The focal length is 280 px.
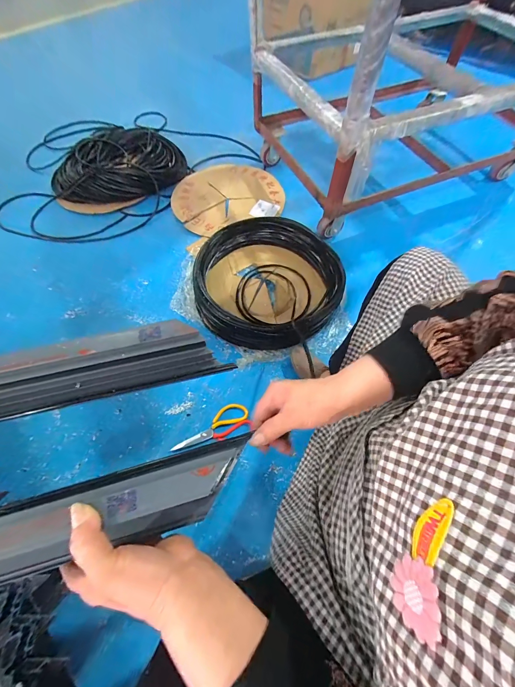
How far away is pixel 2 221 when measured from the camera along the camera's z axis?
1.13 m

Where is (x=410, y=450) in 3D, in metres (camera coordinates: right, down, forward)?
(0.119, 0.083, 0.217)

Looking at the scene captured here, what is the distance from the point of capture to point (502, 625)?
0.13 metres

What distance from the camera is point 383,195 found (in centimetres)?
93.6

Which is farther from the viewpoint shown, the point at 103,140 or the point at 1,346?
the point at 103,140

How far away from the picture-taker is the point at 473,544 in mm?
157

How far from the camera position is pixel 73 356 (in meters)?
0.30

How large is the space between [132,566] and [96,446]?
2.087ft

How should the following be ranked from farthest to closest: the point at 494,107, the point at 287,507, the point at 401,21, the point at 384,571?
the point at 401,21 > the point at 494,107 > the point at 287,507 > the point at 384,571

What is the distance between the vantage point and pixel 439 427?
210 millimetres

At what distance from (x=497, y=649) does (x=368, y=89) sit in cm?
88.5

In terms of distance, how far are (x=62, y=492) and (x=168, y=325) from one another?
0.677ft

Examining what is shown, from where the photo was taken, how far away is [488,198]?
1.20 meters

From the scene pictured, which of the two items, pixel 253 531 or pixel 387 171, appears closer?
pixel 253 531

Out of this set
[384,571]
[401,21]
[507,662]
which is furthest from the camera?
[401,21]

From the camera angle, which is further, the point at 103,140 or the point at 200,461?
the point at 103,140

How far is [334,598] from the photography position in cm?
28.6

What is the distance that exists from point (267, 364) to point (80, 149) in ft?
4.24

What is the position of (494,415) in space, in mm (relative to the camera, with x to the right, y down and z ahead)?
(151, 46, 177)

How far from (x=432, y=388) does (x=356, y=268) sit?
32.68 inches

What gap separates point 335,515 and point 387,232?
1.08m

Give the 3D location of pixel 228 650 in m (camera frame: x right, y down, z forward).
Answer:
(-0.021, 0.221, 0.200)

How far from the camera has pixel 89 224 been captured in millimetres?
1126
